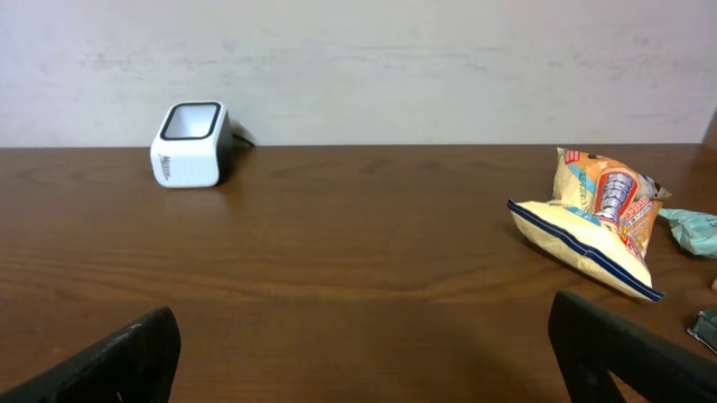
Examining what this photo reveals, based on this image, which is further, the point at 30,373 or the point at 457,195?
the point at 457,195

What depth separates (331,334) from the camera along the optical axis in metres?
0.292

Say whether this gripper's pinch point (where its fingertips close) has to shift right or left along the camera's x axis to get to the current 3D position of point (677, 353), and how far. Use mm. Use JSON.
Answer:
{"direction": "right", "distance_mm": 57}

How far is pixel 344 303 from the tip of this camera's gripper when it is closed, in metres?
0.232

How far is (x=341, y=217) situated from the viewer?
0.433m

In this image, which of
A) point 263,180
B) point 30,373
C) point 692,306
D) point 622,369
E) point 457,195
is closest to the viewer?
point 622,369

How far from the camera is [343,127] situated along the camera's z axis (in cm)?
58.5

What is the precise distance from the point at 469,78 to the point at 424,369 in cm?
43.4

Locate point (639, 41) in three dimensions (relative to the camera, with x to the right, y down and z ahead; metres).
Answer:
(0.408, -0.227, 0.517)

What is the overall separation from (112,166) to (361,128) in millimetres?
396

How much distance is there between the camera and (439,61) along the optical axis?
1.740 feet

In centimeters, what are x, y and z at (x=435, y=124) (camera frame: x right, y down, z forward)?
(12.9, -12.1, 58.6)

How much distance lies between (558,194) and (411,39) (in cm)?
28.6

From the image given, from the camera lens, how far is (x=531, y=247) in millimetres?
379

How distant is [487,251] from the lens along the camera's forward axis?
1.235 ft

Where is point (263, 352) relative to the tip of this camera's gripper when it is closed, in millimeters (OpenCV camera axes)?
(-70, 82, 184)

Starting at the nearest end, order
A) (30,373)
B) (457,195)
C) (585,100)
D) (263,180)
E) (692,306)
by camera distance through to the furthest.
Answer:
(30,373) → (692,306) → (457,195) → (263,180) → (585,100)

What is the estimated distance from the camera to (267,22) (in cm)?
50.2

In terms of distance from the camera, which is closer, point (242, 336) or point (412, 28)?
point (242, 336)

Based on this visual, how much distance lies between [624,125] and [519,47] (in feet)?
0.767

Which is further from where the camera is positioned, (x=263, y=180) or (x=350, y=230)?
(x=263, y=180)

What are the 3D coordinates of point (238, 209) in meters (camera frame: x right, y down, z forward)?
(-0.146, 0.012, 0.452)

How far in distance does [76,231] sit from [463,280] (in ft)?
1.419

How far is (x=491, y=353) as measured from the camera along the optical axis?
0.902 ft

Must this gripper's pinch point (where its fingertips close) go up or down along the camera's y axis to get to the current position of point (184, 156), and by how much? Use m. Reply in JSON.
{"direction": "up", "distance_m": 0.089}

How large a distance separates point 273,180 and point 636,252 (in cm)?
42.1

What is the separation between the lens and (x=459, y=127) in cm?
58.8
